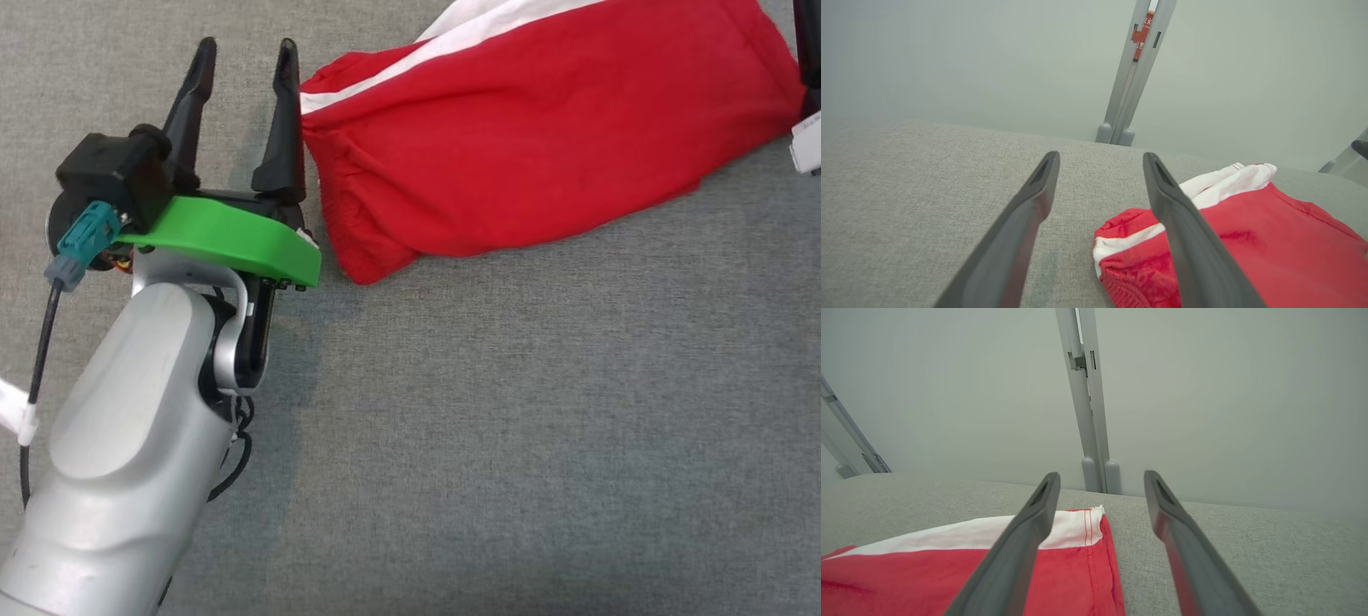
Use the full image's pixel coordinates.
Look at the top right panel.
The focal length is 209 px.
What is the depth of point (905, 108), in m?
0.518
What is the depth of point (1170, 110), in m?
0.586
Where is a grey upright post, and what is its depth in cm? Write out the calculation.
Position in the image: (1138, 74)
Edges: (1119, 66), (1149, 75)
Span in pixels = √((1149 − 1119)² + (75 − 66)²) = 31 px
Physical span ≈ 8.0 cm
Depth = focal length × physical span / span in pixels = 209 × 8.0 / 31 = 53.9 cm
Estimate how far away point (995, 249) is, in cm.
5.7
